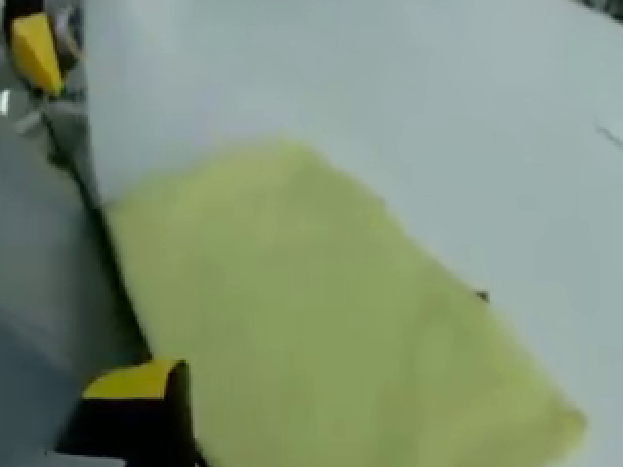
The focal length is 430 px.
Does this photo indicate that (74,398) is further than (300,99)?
No

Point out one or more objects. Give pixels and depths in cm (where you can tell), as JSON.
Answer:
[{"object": "dark cable", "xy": [56, 148]}, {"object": "white table", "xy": [587, 197], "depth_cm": 37.9}]

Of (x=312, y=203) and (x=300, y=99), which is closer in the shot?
(x=312, y=203)

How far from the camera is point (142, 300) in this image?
0.299 m

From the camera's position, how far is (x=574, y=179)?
1.312ft

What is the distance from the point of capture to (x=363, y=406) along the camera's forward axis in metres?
0.252

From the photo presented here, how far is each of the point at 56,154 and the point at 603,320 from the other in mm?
566

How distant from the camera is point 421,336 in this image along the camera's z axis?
11.11 inches

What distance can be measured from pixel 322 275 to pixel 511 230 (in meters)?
0.172

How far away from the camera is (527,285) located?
313 mm

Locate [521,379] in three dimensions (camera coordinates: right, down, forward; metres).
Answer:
(0.131, 0.101, 0.251)

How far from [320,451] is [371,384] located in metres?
0.056

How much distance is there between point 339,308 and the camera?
303 millimetres

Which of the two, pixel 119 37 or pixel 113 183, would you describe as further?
pixel 119 37

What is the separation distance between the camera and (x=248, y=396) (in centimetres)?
25.5

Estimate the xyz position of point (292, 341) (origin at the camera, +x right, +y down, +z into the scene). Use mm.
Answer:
(-15, 71, 285)

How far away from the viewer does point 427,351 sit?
27.5 cm

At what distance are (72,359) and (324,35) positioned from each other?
574 mm
